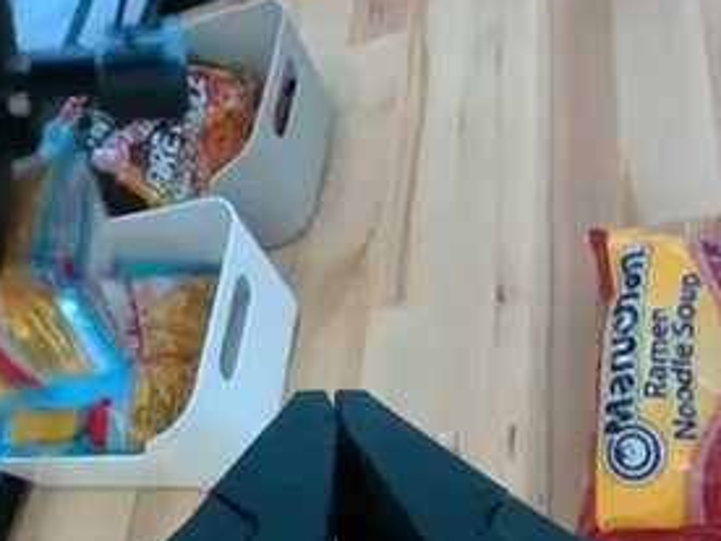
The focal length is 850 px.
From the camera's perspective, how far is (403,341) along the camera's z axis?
45.4 centimetres

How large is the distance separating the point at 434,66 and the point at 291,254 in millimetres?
155

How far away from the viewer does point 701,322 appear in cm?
34.5

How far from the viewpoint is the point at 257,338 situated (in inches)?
17.50

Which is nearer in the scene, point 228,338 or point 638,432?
point 638,432

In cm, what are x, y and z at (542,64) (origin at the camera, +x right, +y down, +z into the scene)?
(10.4, -12.1, 51.7)

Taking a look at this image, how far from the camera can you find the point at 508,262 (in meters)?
0.452

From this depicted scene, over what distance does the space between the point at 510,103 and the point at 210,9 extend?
12.29 inches

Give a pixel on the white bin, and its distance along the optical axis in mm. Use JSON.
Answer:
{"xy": [218, 314], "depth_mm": 409}

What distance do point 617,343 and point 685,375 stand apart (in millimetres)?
29

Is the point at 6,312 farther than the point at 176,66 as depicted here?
Yes

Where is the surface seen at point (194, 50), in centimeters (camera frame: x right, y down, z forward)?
(-11.4, -14.9, 56.7)

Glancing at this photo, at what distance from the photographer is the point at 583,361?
1.324ft

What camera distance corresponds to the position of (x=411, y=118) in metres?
0.540

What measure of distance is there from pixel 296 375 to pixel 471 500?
401mm

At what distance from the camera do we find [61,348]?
37.4 centimetres

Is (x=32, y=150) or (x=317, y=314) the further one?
(x=317, y=314)

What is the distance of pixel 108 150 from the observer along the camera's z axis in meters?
0.518
